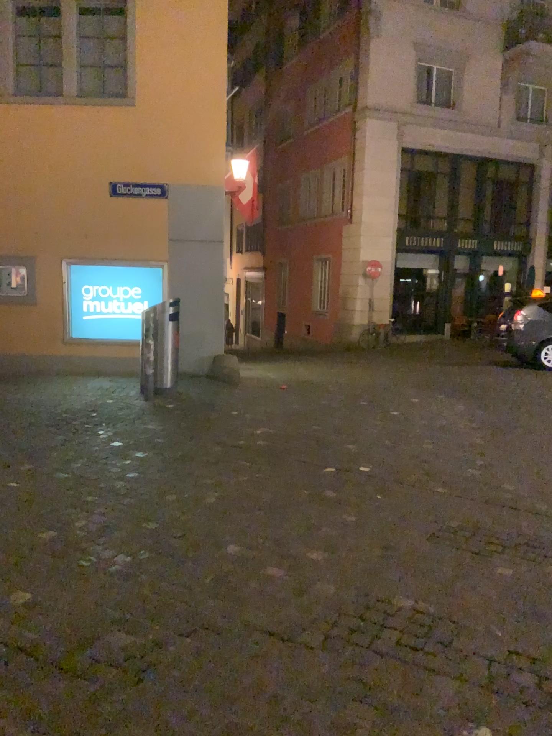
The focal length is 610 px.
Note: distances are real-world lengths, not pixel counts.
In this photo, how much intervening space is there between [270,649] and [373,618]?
0.51 meters

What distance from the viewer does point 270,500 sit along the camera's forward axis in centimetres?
414

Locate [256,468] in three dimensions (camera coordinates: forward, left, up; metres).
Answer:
(4.84, 0.15, -0.86)

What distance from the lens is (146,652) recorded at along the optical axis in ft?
8.06

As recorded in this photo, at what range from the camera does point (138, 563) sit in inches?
126

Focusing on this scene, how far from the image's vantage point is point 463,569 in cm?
316

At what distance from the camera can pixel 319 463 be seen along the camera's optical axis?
497 cm

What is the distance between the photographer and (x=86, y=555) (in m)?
3.29

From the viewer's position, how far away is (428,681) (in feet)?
7.50

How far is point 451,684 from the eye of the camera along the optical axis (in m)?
2.27

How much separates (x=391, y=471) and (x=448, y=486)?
0.48 meters

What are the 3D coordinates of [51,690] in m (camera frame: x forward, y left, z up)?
(2.23, 0.82, -1.21)

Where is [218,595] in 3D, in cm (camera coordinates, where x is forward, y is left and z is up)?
(290, 27, -111)

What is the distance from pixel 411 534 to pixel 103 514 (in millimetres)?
1900

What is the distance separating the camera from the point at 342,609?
278cm

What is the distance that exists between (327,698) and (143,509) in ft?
6.77
